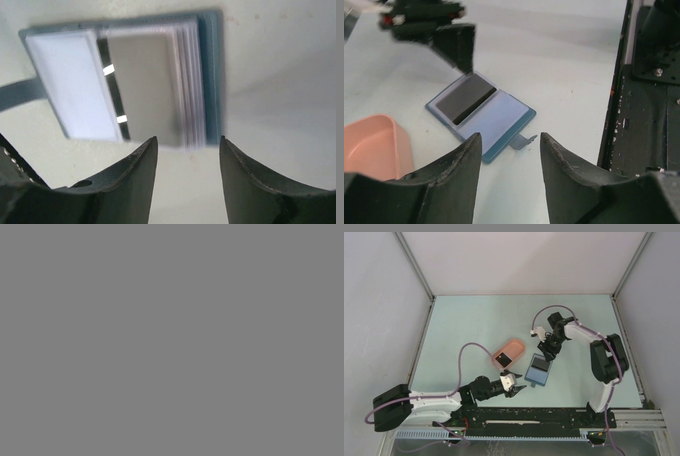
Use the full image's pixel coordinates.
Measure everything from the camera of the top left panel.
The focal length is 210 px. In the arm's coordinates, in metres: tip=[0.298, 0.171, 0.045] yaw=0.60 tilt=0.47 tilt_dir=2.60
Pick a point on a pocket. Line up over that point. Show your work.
Pocket: at (142, 83)
Going straight down, the gripper lands at: (192, 130)
Error right in the picture ≈ -0.036 m
Error up in the picture ≈ 0.036 m
Picture right, in the arm's axes = (cos(yaw), sin(yaw)) = (cos(0.60), sin(0.60)) = (0.825, 0.565)
Picture up, in the arm's axes = (-sin(yaw), cos(yaw)) = (-0.565, 0.825)
Move = error right × picture right + error up × picture up = -0.036 × (0.825, 0.565) + 0.036 × (-0.565, 0.825) = (-0.050, 0.009) m
Target = tip + move = (0.298, 0.171) + (-0.050, 0.009) = (0.248, 0.180) m
Length of the move = √((-0.050)² + 0.009²) = 0.051 m
Already lined up (within 0.02 m)? 0.051 ≥ 0.02, so no
